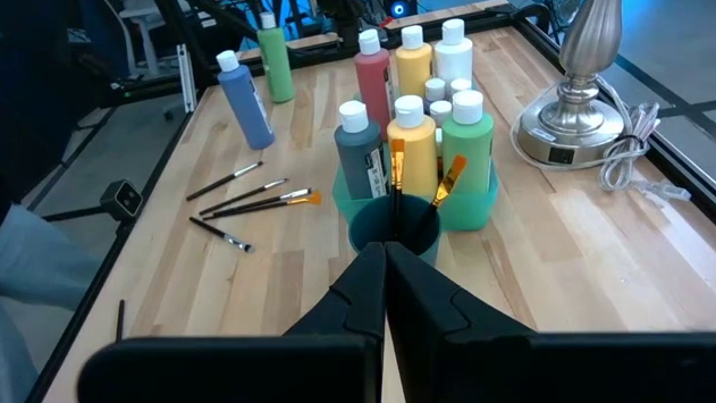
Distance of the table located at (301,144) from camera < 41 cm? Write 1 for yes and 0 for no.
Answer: 0
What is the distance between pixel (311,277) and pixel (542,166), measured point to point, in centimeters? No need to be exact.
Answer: The direct distance between pixel (311,277) and pixel (542,166) works out to 33 cm.
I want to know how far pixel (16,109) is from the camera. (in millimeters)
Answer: From the viewpoint of this photo, pixel (16,109) is 2312 mm away.
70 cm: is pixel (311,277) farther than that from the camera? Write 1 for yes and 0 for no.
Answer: 0
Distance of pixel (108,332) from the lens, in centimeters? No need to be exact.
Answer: Pixel (108,332) has a depth from the camera of 43 cm.
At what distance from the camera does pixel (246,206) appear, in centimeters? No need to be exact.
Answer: In camera coordinates, pixel (246,206) has a depth of 54 cm.
